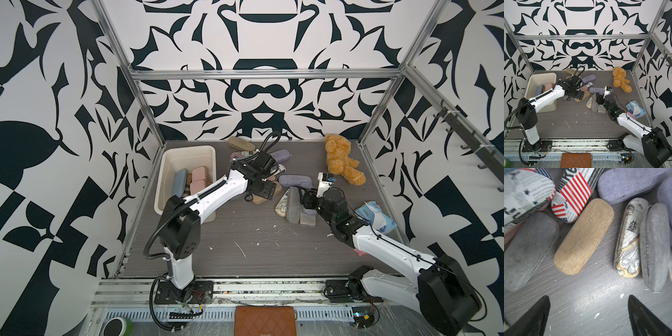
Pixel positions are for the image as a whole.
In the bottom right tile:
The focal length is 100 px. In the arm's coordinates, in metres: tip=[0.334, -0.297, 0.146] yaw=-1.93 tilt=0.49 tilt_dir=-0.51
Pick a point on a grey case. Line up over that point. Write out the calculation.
Grey case: at (527, 251)
Where the gripper would land: (582, 271)
Gap right in the image: about -0.096 m
Gap up in the image: about 0.045 m
Image right, in the arm's axes = (cos(yaw), sin(yaw)) = (cos(-1.93), sin(-1.93)) = (-0.352, -0.936)
Image up, in the arm's axes = (-sin(yaw), cos(yaw)) = (0.936, -0.352)
Move = gap right * image right + gap up * image up = -0.096 * (-0.352, -0.936) + 0.045 * (0.936, -0.352) = (0.076, 0.074) m
Target = tip + move = (0.334, -0.297) + (0.076, 0.074) = (0.410, -0.223) m
Length of the move = sqrt(0.076^2 + 0.074^2) = 0.106 m
Lined up to begin with (within 0.02 m)? 0.106 >= 0.02, so no
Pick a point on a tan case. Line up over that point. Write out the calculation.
Tan case: at (584, 236)
Where the gripper would land: (582, 271)
Gap right in the image: about 0.003 m
Gap up in the image: about 0.071 m
Image right, in the arm's axes = (cos(yaw), sin(yaw)) = (cos(-1.93), sin(-1.93)) = (-0.352, -0.936)
Image up, in the arm's axes = (-sin(yaw), cos(yaw)) = (0.936, -0.352)
Move = gap right * image right + gap up * image up = 0.003 * (-0.352, -0.936) + 0.071 * (0.936, -0.352) = (0.065, -0.028) m
Target = tip + move = (0.334, -0.297) + (0.065, -0.028) = (0.399, -0.325) m
Length of the move = sqrt(0.065^2 + (-0.028)^2) = 0.071 m
Lined up to begin with (within 0.02 m)? 0.071 >= 0.02, so no
